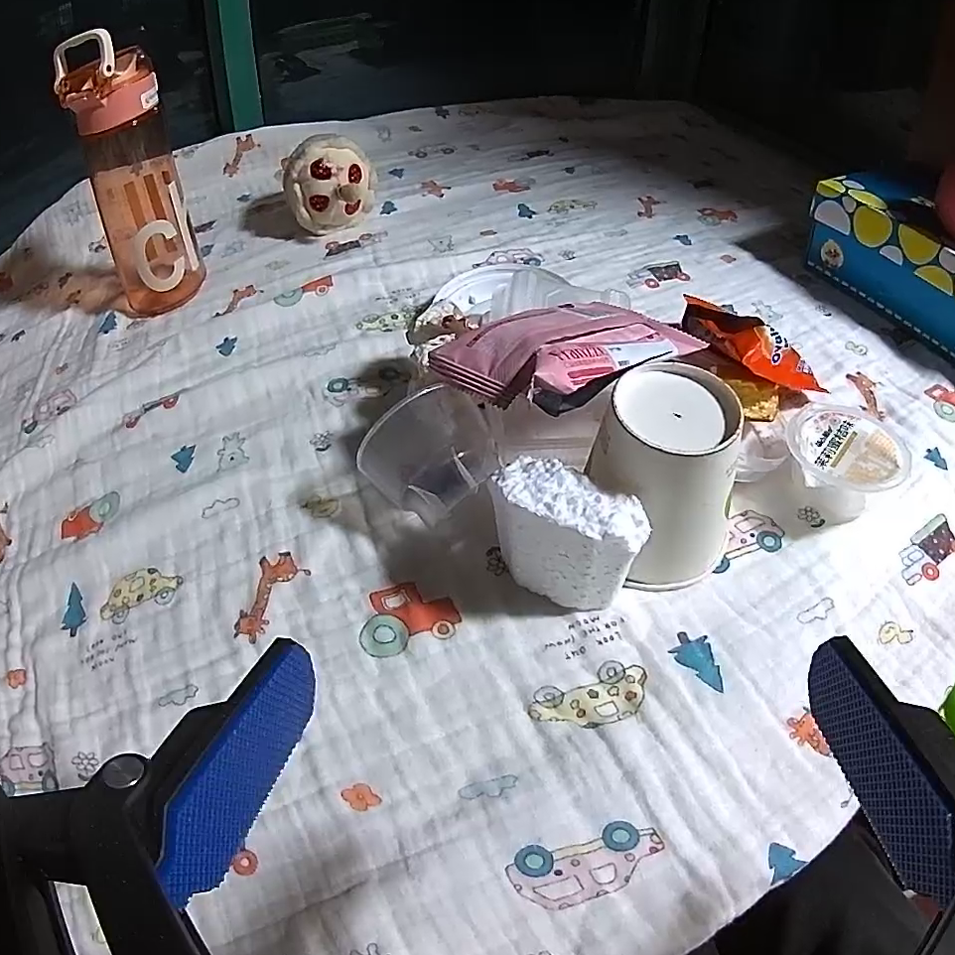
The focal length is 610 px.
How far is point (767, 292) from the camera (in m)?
0.451
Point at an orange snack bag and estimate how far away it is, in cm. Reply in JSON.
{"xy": [736, 336], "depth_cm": 32.8}
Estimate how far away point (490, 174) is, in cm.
58.1
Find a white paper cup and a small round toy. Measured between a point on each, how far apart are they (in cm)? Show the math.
White paper cup: at (664, 448), depth ~ 21.7 cm
Small round toy: at (328, 179), depth ~ 43.8 cm
Offset across the image ~ 32.4 cm
Depth offset = 43.8 - 21.7 = 22.1 cm
Total distance = sqrt(offset across the image**2 + depth offset**2) = sqrt(32.4**2 + 22.1**2) = 39.2 cm
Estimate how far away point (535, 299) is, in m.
0.348
